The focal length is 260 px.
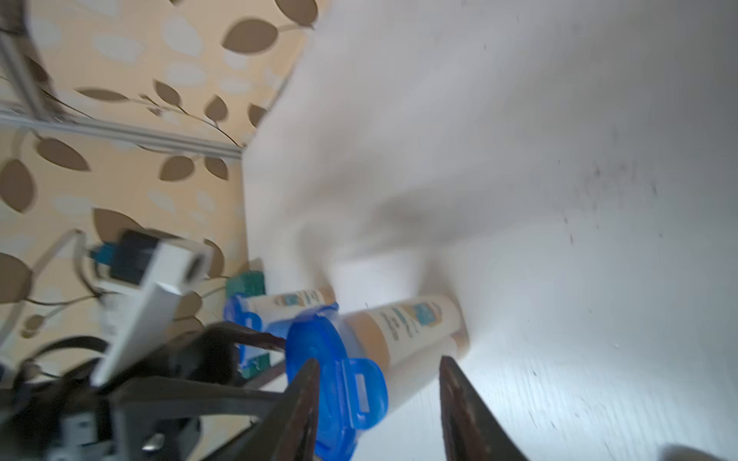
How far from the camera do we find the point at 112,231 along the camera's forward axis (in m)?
0.644

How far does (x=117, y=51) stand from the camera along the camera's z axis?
490mm

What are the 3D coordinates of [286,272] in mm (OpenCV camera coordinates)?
(-198, 97, 579)

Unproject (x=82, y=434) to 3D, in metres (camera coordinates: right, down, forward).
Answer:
(-0.169, 0.112, 0.150)

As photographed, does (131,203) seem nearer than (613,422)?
No

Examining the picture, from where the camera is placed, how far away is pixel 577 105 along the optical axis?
18.6cm

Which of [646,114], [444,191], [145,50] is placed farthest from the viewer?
[145,50]

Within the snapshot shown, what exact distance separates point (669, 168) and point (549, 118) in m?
0.076

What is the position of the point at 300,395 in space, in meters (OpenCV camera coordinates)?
(-0.021, 0.046, 0.075)

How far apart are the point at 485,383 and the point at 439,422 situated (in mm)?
78

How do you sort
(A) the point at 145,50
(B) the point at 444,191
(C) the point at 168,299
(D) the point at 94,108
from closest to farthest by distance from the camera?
(C) the point at 168,299, (B) the point at 444,191, (A) the point at 145,50, (D) the point at 94,108

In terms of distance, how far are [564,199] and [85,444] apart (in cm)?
33.9

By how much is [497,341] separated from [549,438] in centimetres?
7.0

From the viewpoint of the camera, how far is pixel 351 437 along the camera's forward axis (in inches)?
6.47

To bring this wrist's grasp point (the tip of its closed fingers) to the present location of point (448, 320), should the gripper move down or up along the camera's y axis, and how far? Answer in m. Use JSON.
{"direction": "down", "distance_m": 0.030}

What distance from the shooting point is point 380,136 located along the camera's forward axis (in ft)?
1.124

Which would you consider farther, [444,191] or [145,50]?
[145,50]

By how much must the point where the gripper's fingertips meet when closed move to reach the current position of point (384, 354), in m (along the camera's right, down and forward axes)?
(0.006, 0.032, 0.084)

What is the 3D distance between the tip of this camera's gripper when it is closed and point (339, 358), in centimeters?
8.0

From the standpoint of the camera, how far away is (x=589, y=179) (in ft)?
0.594

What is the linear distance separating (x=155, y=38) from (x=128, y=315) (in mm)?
540

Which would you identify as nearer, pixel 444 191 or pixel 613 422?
pixel 613 422

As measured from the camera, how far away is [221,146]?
80.6 centimetres

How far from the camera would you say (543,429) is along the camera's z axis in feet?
0.665

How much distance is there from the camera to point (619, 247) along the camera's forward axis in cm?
17.0

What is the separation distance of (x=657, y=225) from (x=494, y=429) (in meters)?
0.177

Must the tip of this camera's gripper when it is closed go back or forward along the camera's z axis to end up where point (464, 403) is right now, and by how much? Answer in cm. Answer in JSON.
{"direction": "back", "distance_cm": 2.3}
